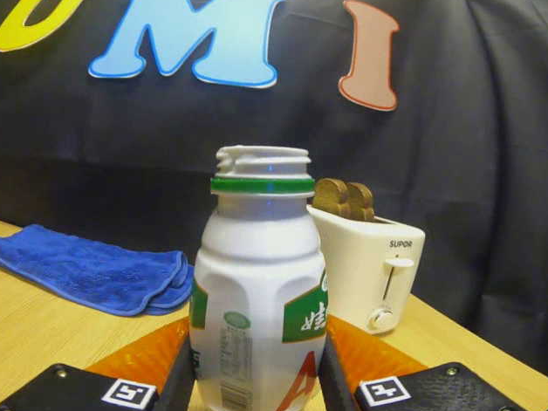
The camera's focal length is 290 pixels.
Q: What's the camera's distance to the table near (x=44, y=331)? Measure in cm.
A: I'd say 19.0 cm.
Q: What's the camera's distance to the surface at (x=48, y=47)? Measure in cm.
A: It's roughly 33.4 cm from the lens.
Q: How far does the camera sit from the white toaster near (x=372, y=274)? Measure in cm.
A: I'd estimate 28.5 cm.
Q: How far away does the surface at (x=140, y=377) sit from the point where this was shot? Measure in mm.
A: 71 mm or so.
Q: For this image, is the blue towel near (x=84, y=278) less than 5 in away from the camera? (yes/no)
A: no
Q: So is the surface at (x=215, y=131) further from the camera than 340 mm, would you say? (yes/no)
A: yes
